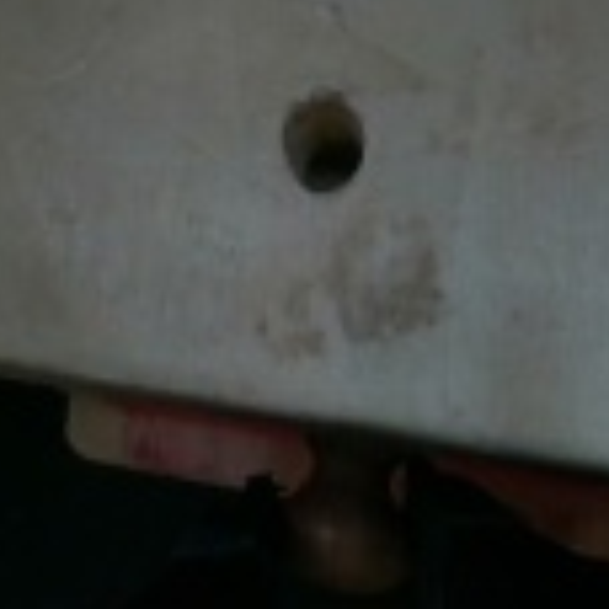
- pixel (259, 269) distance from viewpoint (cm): 8.3
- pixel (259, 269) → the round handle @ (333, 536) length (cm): 5.4
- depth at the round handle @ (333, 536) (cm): 12.8
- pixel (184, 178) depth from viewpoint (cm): 8.7
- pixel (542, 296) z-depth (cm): 8.0
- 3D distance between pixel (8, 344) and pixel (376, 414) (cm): 3.8
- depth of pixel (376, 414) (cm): 8.0
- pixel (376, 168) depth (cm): 8.4
